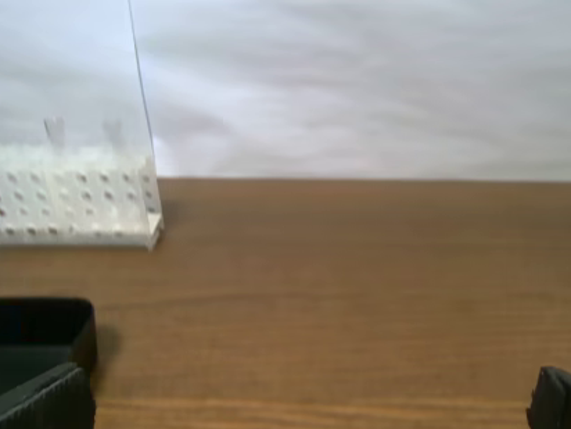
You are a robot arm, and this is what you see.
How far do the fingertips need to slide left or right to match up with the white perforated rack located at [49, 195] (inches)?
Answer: 11 to the left
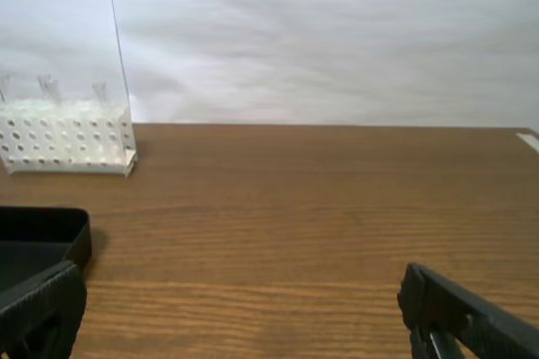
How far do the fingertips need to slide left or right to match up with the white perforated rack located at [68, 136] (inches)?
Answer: 10 to the left
